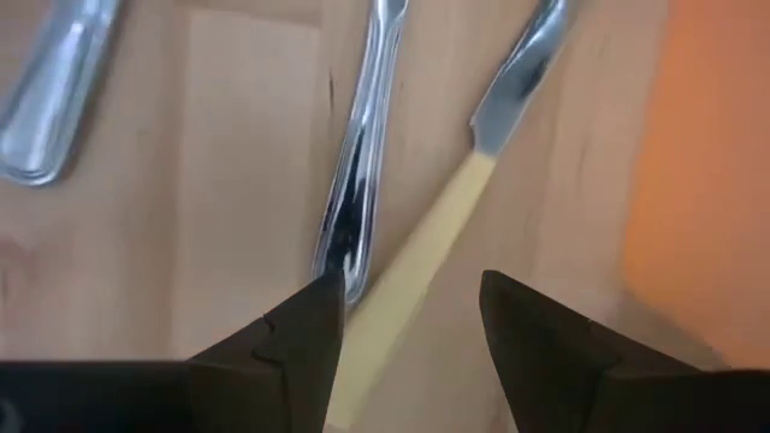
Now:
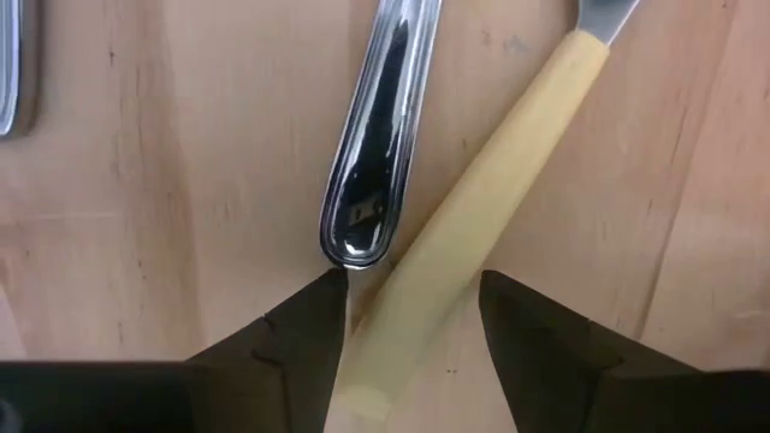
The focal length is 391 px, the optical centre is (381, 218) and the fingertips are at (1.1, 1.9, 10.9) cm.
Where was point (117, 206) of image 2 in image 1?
[120, 239]
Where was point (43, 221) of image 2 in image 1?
[59, 247]
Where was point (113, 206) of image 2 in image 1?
[117, 238]
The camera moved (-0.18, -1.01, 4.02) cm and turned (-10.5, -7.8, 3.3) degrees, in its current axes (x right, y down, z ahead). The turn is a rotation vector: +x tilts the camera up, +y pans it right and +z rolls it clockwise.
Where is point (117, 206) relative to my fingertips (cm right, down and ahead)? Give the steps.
Same point in image 1: (120, 239)
Lens distortion: small
Corrected for the turn = (120, 239) rotated by (10.5, 7.8, -3.3) degrees = (190, 181)
Disparity in x = 190 - 117 = 73 px
Pixels from centre = 190 - 381 = -191 px
Depth = (focal length * move right - pixels from centre * move ahead) / disparity = (391 * (-0.18) - (-191) * 4.02) / 73 = (-70.38 - (-767.82)) / 73 = 697.44 / 73 = 9.6 cm
Right of the camera = (x - centre x) * depth / focal length = (117 - 381) * 9.6 / 391 = -6.5 cm
Down from the camera = (y - centre y) * depth / focal length = (206 - 218) * 9.6 / 391 = -0.3 cm
Offset = (right, down, depth) - fingertips = (-6.5, -0.3, 9.6) - (1.1, 1.9, 10.9) = (-7.6, -2.2, -1.3) cm
Between the fingers? no
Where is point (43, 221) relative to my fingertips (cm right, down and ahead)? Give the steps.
Same point in image 1: (59, 247)
Lens distortion: small
Corrected for the turn = (59, 247) rotated by (10.5, 7.8, -3.3) degrees = (140, 191)
Disparity in x = 140 - 43 = 97 px
Pixels from centre = 140 - 381 = -241 px
Depth = (focal length * move right - pixels from centre * move ahead) / disparity = (391 * (-0.18) - (-241) * 4.02) / 97 = (-70.38 - (-968.82)) / 97 = 898.44 / 97 = 9.3 cm
Right of the camera = (x - centre x) * depth / focal length = (43 - 381) * 9.3 / 391 = -8.0 cm
Down from the camera = (y - centre y) * depth / focal length = (221 - 218) * 9.3 / 391 = 0.1 cm
Offset = (right, down, depth) - fingertips = (-8.0, 0.1, 9.3) - (1.1, 1.9, 10.9) = (-9.1, -1.8, -1.6) cm
Between the fingers? no
